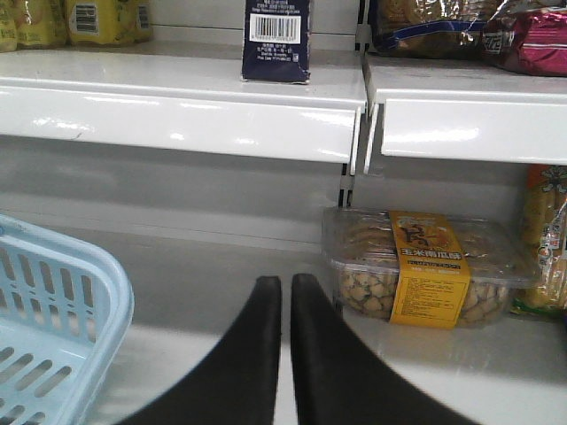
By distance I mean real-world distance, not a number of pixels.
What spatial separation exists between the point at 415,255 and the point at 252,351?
443 millimetres

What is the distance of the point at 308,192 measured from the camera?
632 mm

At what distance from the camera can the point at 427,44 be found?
43.3 centimetres

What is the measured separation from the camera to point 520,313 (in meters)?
0.55

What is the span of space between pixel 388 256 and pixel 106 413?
0.33m

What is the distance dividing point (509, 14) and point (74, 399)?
40.1 cm

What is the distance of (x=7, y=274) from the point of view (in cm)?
39.5

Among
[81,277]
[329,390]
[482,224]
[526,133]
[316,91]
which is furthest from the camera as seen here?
[482,224]

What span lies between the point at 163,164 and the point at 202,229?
11.8 centimetres

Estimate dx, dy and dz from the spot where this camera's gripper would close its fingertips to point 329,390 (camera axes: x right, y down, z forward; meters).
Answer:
(0.007, -0.001, -0.054)

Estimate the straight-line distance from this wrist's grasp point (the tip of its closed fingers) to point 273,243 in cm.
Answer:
55.5

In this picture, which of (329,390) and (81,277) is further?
(81,277)

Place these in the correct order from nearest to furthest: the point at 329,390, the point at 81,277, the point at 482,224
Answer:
the point at 329,390 < the point at 81,277 < the point at 482,224

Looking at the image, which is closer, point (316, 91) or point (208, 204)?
point (316, 91)

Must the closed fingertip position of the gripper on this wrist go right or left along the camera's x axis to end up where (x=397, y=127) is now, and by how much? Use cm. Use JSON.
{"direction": "right", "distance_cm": 5.6}

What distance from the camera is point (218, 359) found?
7.7 centimetres

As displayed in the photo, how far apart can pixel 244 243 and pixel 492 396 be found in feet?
1.26

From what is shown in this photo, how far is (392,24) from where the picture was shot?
43.8cm

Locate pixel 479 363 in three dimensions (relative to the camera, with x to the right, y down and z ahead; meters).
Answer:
(0.210, 0.176, 0.471)

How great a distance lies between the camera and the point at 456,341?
1.643 ft

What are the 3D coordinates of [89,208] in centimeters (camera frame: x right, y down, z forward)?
(-31.0, 1.4, 70.0)

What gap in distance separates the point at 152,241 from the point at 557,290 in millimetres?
564

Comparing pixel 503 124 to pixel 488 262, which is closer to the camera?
pixel 503 124

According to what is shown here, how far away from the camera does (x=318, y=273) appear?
626 mm

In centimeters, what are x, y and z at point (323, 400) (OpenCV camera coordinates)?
(0.6, 2.9, 6.3)

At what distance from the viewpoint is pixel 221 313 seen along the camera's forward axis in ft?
1.76

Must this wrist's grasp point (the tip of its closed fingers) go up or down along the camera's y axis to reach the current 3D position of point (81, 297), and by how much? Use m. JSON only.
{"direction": "down", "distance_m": 0.055}
